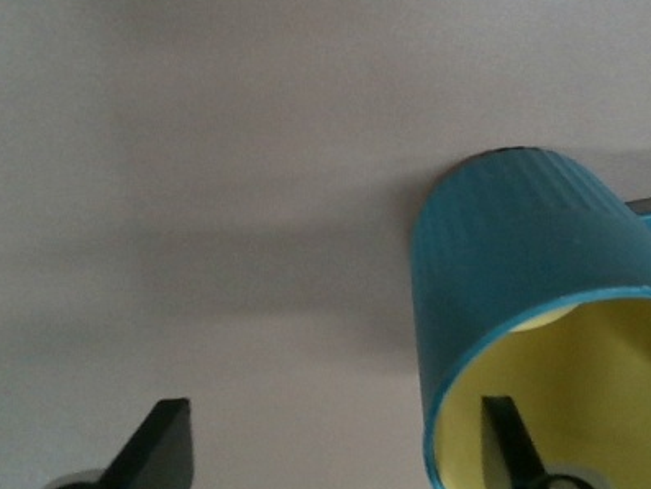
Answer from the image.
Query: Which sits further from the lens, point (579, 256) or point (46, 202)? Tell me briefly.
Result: Of point (46, 202) and point (579, 256), the more remote from the camera is point (46, 202).
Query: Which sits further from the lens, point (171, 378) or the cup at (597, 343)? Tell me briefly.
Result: Of the cup at (597, 343) and point (171, 378), the more remote from the camera is point (171, 378).
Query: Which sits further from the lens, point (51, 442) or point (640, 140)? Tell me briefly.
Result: Of point (640, 140) and point (51, 442), the more remote from the camera is point (51, 442).
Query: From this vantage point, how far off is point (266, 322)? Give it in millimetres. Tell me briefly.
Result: From where the picture was taken, point (266, 322) is about 242 mm away.
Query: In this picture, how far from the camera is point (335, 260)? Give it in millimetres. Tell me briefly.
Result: Point (335, 260) lies at roughly 228 mm from the camera.
